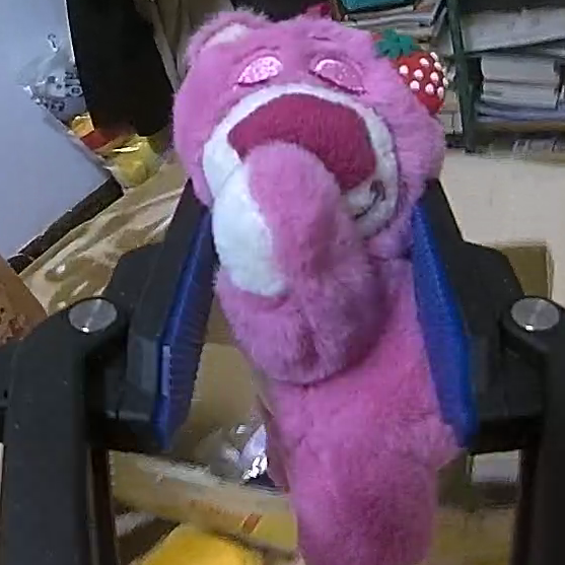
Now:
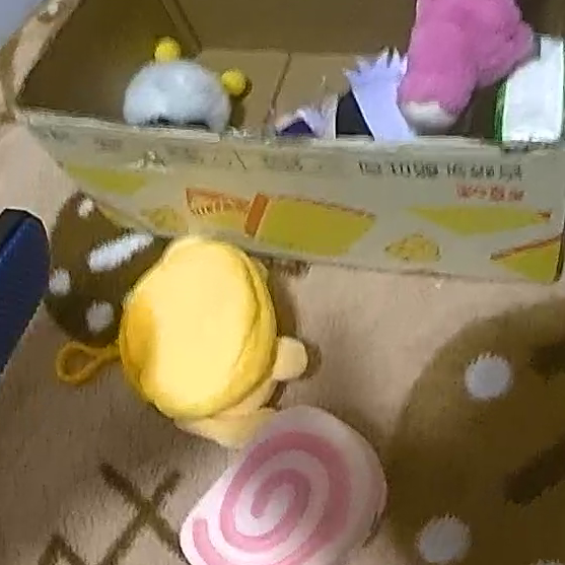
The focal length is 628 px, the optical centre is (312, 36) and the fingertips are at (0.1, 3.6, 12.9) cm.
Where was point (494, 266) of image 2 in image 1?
out of view
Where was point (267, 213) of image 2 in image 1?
[260, 524]
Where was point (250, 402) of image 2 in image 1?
out of view
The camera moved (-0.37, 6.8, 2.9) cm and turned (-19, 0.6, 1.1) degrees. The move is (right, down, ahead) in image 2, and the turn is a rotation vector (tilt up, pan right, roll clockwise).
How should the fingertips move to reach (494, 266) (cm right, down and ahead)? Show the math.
Match in image 1: out of view, so can't triangulate
Depth ≈ 25.1 cm
Right of the camera ≈ 7.9 cm
Down from the camera ≈ 10.0 cm
Offset = (right, down, depth) - fingertips = (7.9, 10.0, 25.1) - (0.1, 3.6, 12.9) = (7.8, 6.4, 12.2) cm
If I closed now, would that point be between the fingertips? no
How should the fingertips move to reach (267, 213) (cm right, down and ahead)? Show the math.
Match in image 1: (260, 524)
Lens distortion: too large to triangulate
Depth ≈ 26.3 cm
Right of the camera ≈ -1.9 cm
Down from the camera ≈ 7.7 cm
Offset = (right, down, depth) - fingertips = (-1.9, 7.7, 26.3) - (0.1, 3.6, 12.9) = (-2.0, 4.1, 13.4) cm
If I closed now, would that point be between the fingertips? no
